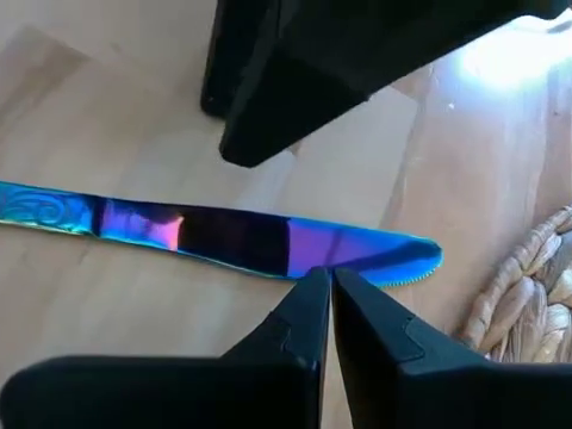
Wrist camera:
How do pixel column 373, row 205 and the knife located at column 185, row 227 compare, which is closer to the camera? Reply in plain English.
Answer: Weighing pixel column 373, row 205 against the knife located at column 185, row 227 for camera distance, the nearer is the knife located at column 185, row 227.
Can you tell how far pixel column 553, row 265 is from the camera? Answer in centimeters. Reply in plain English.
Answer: From the viewpoint of this photo, pixel column 553, row 265 is 13.3 centimeters away.
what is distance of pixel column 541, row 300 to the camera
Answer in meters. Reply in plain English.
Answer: Relative to the camera, pixel column 541, row 300 sits at a depth of 0.123 meters.
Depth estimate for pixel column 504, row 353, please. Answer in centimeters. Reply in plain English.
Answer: The depth of pixel column 504, row 353 is 11.8 centimeters.
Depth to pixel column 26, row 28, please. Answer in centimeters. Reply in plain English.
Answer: Relative to the camera, pixel column 26, row 28 sits at a depth of 10.9 centimeters.
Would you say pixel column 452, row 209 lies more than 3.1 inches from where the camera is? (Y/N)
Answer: Y
